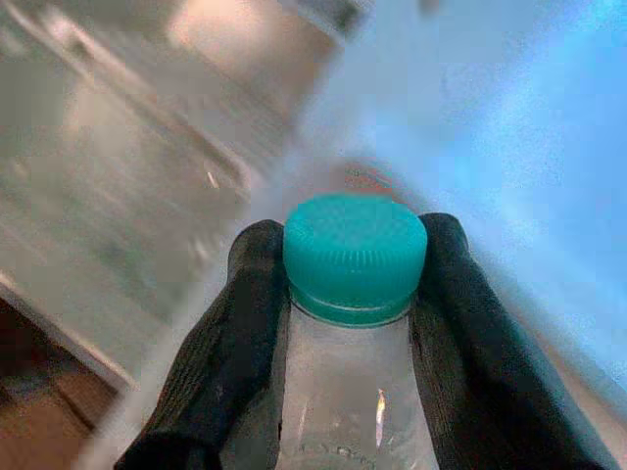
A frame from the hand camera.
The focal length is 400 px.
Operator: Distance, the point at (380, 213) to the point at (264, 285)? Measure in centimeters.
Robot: About 3.0 centimetres
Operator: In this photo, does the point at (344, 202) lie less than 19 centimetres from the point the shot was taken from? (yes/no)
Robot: Yes
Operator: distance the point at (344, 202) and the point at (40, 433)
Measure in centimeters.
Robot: About 42.8 centimetres
